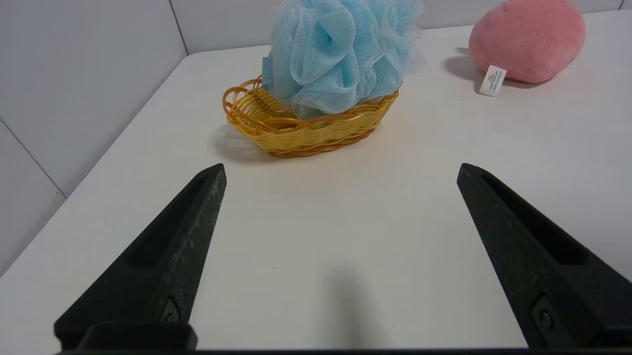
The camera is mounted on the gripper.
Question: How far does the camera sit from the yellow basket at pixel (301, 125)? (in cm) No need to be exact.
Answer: 28 cm

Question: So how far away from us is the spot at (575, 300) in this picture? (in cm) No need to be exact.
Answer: 7 cm

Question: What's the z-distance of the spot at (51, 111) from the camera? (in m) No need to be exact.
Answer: 0.30 m

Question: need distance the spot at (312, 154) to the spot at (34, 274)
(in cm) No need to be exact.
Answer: 24 cm

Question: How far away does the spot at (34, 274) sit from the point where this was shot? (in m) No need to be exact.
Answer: 0.24 m

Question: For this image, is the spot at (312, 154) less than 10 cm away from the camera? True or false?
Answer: False

